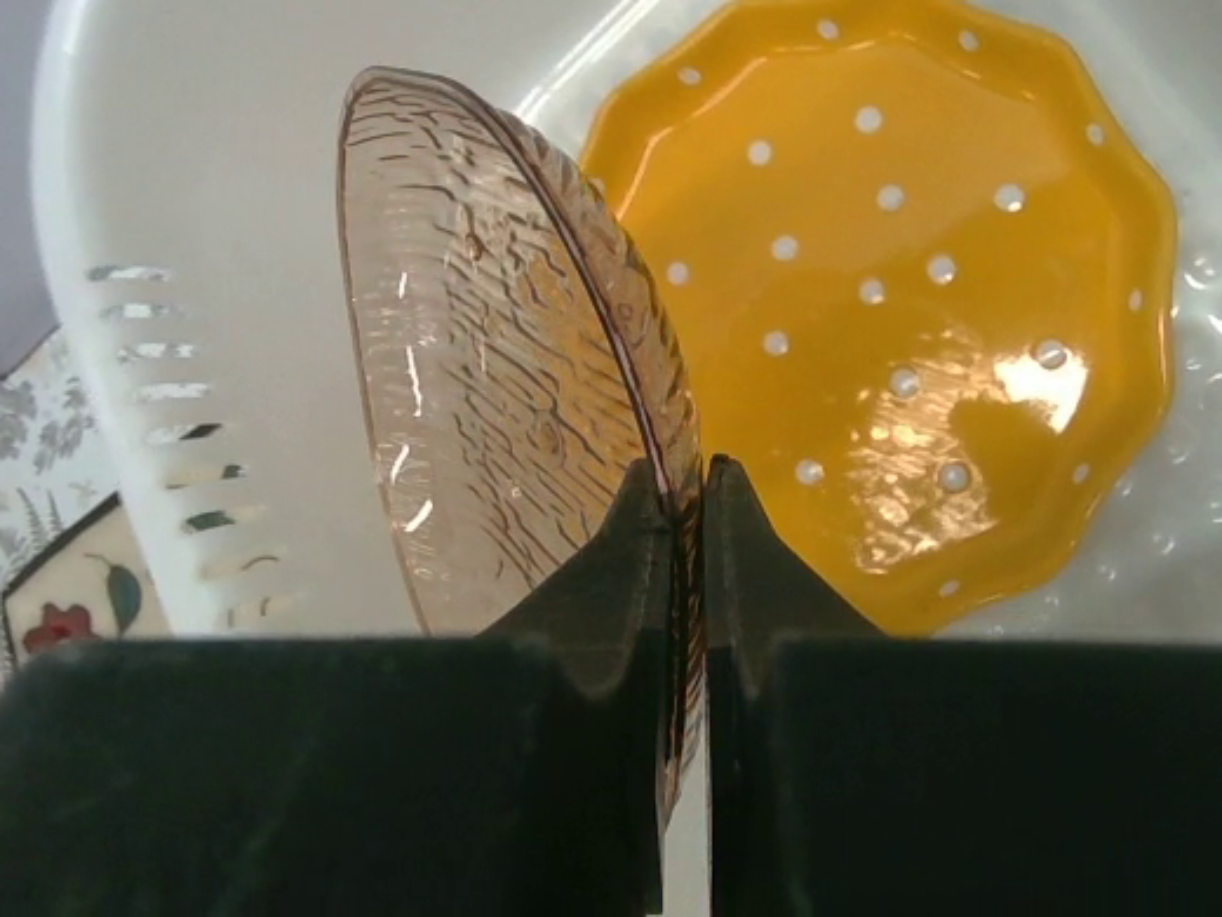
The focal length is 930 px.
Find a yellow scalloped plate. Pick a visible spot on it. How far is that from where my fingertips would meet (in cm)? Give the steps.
Where the fingertips would meet: pixel (692, 482), depth ~ 14.9 cm
Yellow scalloped plate: pixel (891, 205), depth ~ 27.3 cm
Ahead = object depth - fingertip depth = 27.3 - 14.9 = 12.4 cm
Right of the fingertips ~ 5.8 cm
Down from the fingertips ~ -6.6 cm
Distance = sqrt(ahead**2 + right**2 + down**2) = sqrt(12.4**2 + 5.8**2 + (-6.6)**2) = 15.2 cm
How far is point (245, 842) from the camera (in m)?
0.03
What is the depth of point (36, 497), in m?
0.48
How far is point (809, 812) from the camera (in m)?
0.03
